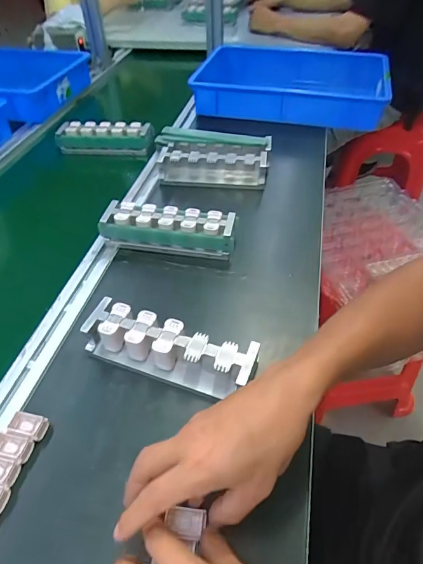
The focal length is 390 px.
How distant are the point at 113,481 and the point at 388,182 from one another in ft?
3.444

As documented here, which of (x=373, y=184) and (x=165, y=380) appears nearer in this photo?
(x=165, y=380)

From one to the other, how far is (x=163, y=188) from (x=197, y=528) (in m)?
0.546

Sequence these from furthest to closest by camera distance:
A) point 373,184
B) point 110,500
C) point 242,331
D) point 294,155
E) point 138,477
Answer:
1. point 373,184
2. point 294,155
3. point 242,331
4. point 110,500
5. point 138,477

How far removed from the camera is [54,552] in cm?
31.7

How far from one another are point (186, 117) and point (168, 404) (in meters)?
0.756

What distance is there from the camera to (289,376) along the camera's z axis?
0.993 ft

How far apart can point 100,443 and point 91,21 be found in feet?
3.829

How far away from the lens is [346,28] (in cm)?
117.1

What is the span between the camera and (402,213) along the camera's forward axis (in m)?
1.021

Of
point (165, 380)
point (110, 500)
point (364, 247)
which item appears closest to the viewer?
point (110, 500)

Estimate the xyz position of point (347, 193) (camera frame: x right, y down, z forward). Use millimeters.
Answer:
(371, -241, 1051)

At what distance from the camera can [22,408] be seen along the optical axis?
402mm

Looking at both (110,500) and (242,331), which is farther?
(242,331)

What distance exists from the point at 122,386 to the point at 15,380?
121 millimetres

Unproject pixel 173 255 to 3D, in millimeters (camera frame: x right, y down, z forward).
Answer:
(-56, -38, 563)

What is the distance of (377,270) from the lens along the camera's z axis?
0.855 m

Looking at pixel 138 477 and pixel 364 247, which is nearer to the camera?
pixel 138 477

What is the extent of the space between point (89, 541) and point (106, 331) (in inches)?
7.45

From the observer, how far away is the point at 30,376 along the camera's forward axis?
0.432m

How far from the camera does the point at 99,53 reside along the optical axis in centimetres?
117.7

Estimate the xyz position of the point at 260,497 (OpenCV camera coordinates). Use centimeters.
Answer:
(3.7, 16.3, 29.2)

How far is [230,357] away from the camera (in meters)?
0.391
